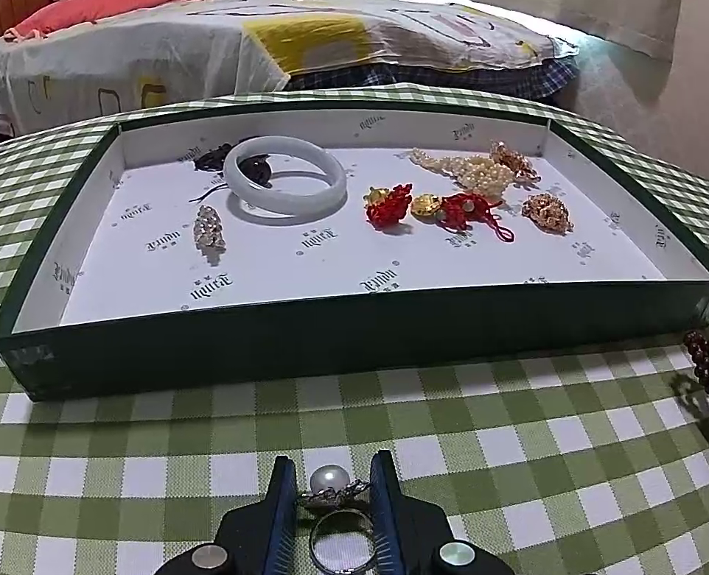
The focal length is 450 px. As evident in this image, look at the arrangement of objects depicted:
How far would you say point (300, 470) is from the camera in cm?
12.6

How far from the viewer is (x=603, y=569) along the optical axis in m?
0.102

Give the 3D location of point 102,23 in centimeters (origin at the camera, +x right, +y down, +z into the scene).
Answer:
(-94.9, -108.8, 134.8)

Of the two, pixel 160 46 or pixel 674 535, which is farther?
pixel 160 46

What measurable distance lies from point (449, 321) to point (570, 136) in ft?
0.818

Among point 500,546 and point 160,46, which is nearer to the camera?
point 500,546

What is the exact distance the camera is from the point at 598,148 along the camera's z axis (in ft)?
1.318

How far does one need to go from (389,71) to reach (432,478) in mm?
705

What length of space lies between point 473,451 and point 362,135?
243 mm

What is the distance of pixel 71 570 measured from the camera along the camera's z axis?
0.090 meters

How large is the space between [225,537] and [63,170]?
33.1 cm

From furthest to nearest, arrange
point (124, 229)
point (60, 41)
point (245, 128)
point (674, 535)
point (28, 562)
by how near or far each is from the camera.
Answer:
1. point (60, 41)
2. point (245, 128)
3. point (124, 229)
4. point (674, 535)
5. point (28, 562)

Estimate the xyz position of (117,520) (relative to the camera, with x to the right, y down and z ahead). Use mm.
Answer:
(-69, 66, 106)

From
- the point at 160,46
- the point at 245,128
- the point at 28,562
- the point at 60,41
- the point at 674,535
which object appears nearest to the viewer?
the point at 28,562

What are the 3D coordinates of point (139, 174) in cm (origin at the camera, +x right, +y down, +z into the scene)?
(-14.2, -8.1, 27.4)

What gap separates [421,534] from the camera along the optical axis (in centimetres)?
7.9

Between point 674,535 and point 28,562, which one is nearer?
point 28,562

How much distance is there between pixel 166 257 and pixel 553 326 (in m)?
0.172

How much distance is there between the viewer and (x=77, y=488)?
11.1cm

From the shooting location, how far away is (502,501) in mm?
121

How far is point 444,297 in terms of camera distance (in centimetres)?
14.0

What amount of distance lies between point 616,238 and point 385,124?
0.575ft

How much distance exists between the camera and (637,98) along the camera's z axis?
53.11 inches
